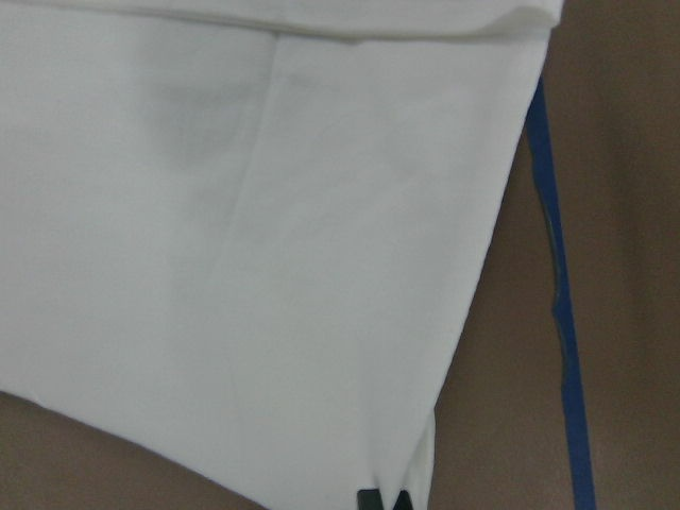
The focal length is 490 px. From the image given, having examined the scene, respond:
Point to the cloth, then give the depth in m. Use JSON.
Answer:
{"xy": [266, 266], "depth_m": 0.255}

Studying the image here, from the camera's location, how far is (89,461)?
0.278 metres

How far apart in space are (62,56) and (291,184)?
141mm

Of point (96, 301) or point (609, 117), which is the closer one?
point (609, 117)

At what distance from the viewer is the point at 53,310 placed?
281 millimetres

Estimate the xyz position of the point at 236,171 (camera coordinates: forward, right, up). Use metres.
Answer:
(0.256, -0.055, 0.043)

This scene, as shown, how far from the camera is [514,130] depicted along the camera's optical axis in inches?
8.97

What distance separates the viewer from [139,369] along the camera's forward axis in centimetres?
27.2

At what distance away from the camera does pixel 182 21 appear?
0.246 metres

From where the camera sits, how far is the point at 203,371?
0.854ft

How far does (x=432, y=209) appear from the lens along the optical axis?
0.233 metres

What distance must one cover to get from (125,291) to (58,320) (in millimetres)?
46

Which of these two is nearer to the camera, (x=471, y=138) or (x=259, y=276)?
(x=471, y=138)

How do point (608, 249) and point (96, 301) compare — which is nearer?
point (608, 249)

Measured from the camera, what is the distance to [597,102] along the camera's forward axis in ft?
0.736

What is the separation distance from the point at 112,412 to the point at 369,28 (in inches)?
9.62

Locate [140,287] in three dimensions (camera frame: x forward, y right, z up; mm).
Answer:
(272, -111, -19)

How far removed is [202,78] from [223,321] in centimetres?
12.6
